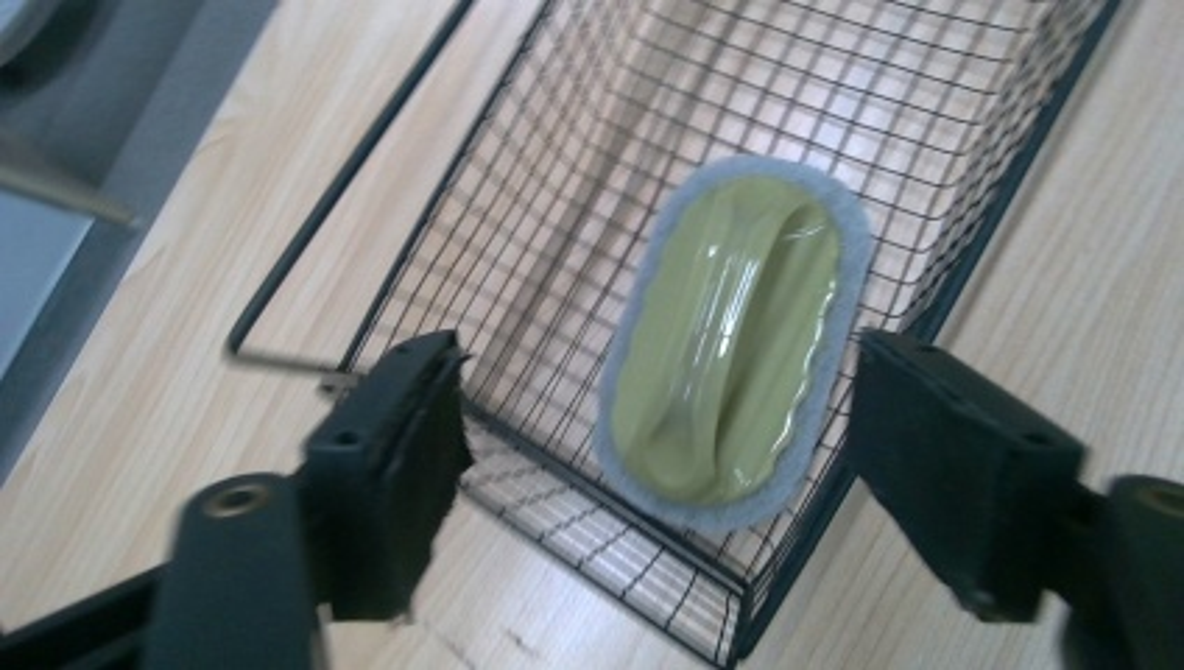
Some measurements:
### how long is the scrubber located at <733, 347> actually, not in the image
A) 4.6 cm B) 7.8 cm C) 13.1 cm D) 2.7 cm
C

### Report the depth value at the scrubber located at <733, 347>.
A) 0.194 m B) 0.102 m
A

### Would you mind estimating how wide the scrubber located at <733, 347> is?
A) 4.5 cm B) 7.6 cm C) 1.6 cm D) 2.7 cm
B

